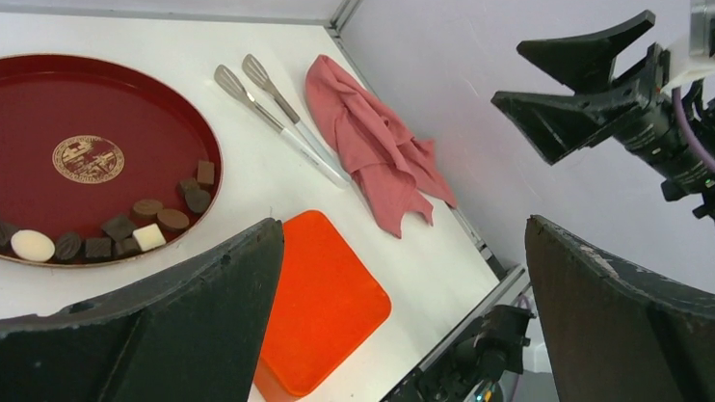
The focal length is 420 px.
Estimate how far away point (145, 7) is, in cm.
68.9
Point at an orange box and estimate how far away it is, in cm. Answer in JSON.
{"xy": [331, 301], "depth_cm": 52.6}
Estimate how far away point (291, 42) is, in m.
0.865
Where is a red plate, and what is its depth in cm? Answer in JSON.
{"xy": [102, 137], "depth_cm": 52.9}
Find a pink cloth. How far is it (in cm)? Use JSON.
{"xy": [388, 160], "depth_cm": 75.1}
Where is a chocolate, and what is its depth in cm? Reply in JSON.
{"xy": [68, 243], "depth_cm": 43.5}
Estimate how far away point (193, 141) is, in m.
0.602
